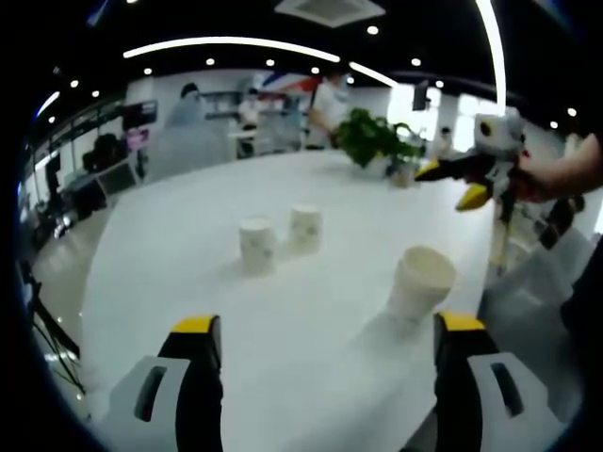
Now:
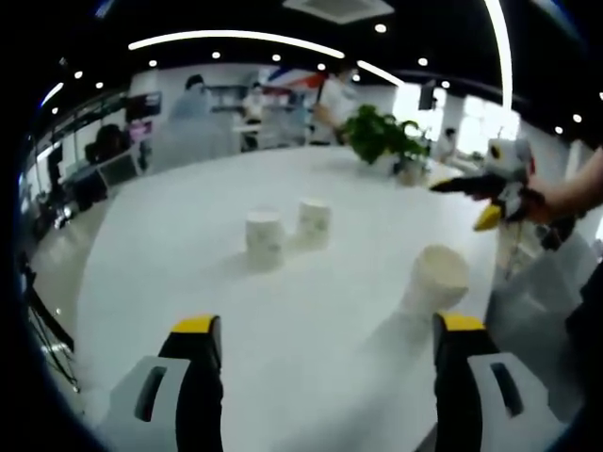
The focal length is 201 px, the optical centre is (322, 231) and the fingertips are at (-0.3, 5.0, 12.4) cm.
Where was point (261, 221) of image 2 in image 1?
[253, 229]
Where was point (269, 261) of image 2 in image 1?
[263, 266]
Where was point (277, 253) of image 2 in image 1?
[270, 259]
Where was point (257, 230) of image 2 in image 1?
[250, 237]
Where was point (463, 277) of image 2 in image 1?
[448, 277]
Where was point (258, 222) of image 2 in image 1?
[251, 230]
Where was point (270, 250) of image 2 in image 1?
[264, 255]
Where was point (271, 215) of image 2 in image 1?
[263, 223]
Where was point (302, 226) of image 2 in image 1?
[294, 232]
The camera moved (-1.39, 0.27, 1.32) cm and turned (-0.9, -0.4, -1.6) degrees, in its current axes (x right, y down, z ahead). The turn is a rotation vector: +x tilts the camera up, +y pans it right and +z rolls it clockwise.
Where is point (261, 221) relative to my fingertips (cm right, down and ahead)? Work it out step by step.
In image 1: (253, 229)
Lens distortion: small
With the camera's turn undone = (253, 229) rotated by (0.9, 0.4, 1.6) degrees = (255, 224)
Disparity in x = 255 - 261 = -6 px, too small to triangulate
Depth by eye: about 26.9 cm
Right of the camera: about -8.4 cm
Down from the camera: about -1.3 cm
Offset = (right, down, depth) - fingertips = (-8.4, -1.3, 26.9) - (-0.3, 5.0, 12.4) = (-8.1, -6.3, 14.5) cm
Would closing now pinch that exact spot? no
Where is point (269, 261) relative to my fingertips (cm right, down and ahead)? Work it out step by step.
In image 1: (263, 266)
Lens distortion: small
With the camera's turn undone = (263, 266) rotated by (0.9, 0.4, 1.6) degrees = (264, 261)
Disparity in x = 264 - 269 = -5 px, too small to triangulate
Depth by eye: about 29.9 cm
Right of the camera: about -8.1 cm
Down from the camera: about 4.6 cm
Offset = (right, down, depth) - fingertips = (-8.1, 4.6, 29.9) - (-0.3, 5.0, 12.4) = (-7.8, -0.4, 17.5) cm
Would closing now pinch that exact spot? no
